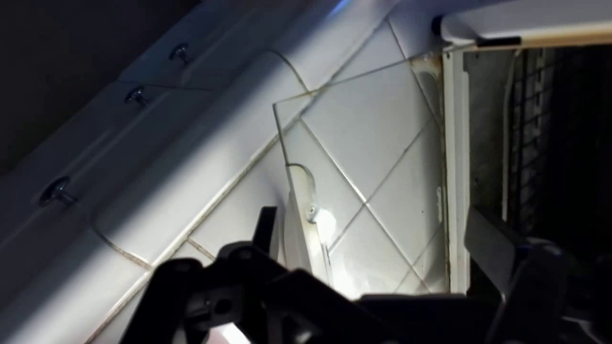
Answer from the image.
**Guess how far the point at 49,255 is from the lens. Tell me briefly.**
21.6 centimetres from the camera.

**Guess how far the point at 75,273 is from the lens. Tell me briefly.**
19.4 centimetres from the camera.

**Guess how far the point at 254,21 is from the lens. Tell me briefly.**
37.1 centimetres from the camera.

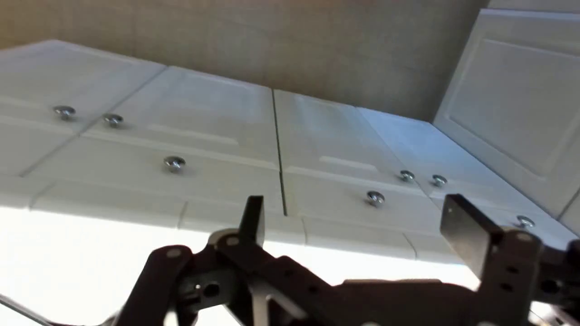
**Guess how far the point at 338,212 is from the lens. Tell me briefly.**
50.5 centimetres from the camera.

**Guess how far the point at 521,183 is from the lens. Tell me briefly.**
80.9 centimetres from the camera.

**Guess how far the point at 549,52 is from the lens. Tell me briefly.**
86.2 centimetres from the camera.

